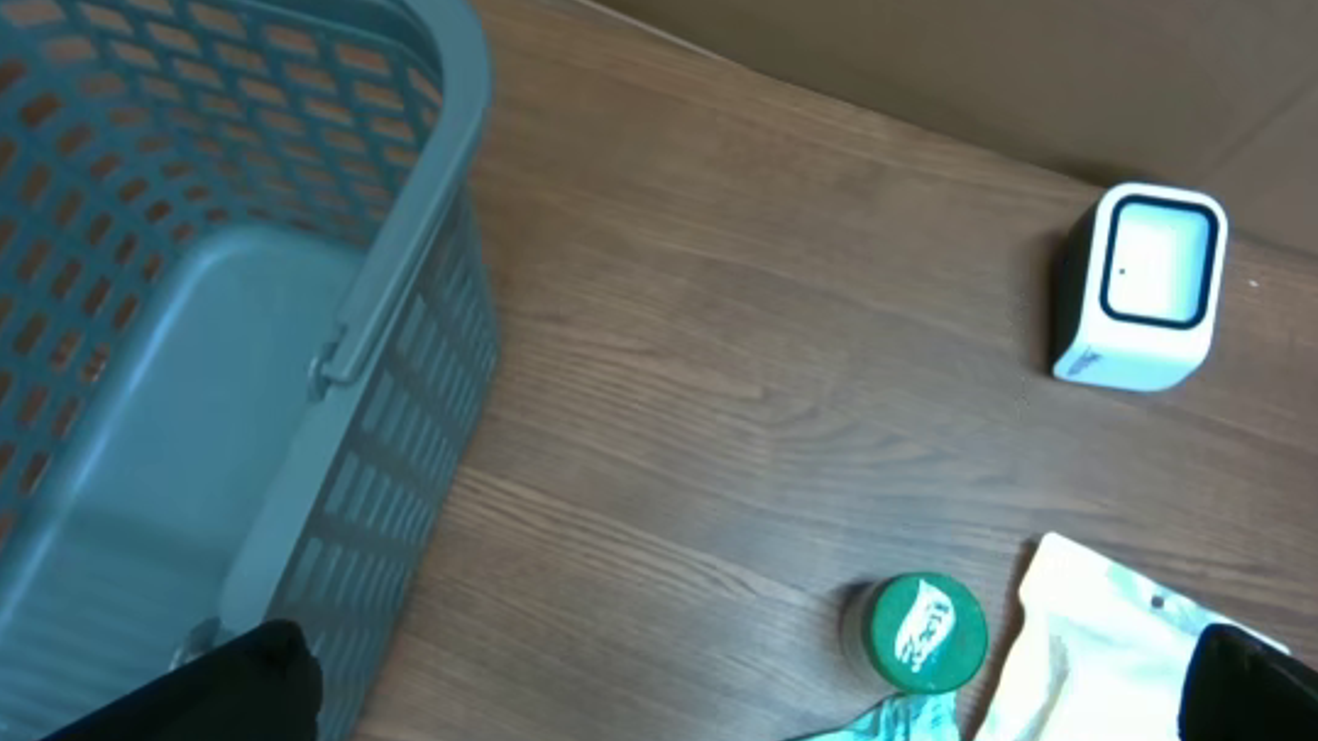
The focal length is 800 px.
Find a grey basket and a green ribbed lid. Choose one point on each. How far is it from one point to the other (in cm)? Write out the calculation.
Grey basket: pixel (218, 350), depth ≈ 52.8 cm
Green ribbed lid: pixel (925, 624), depth ≈ 43.5 cm
Gap in the image plane ≈ 47.4 cm
Depth gap = 52.8 - 43.5 = 9.3 cm
Straight-line distance = √(gap in the image plane² + depth gap²) = √(47.4² + 9.3²) = 48.3 cm
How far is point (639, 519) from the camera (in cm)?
52.9
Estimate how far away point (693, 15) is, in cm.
63.7
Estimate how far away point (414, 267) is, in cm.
28.3
